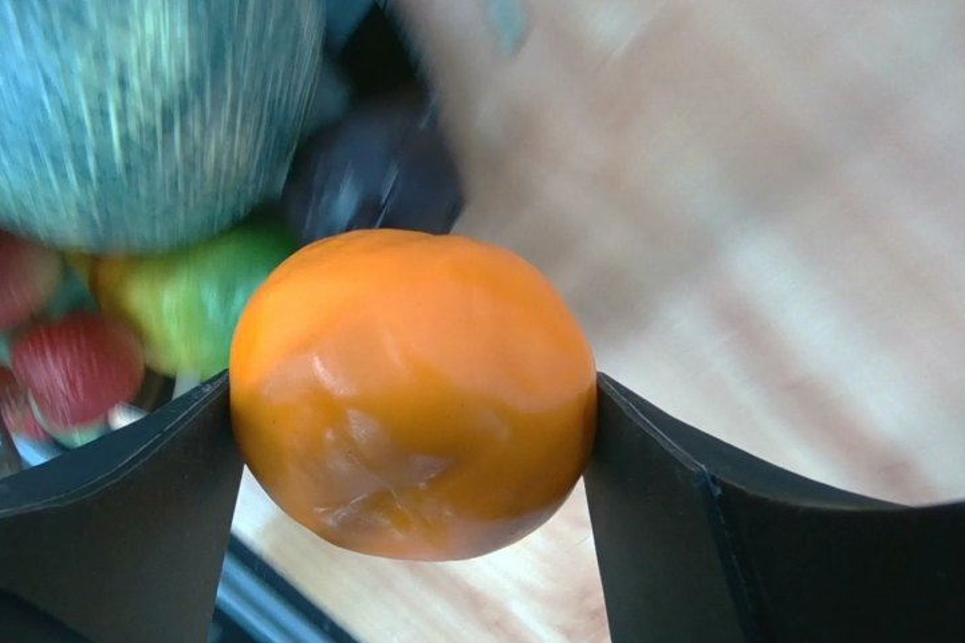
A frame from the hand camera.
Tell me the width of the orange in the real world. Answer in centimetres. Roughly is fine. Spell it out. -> eight centimetres
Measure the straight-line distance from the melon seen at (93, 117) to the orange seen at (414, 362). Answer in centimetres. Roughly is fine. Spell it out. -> ten centimetres
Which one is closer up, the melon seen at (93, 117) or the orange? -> the orange
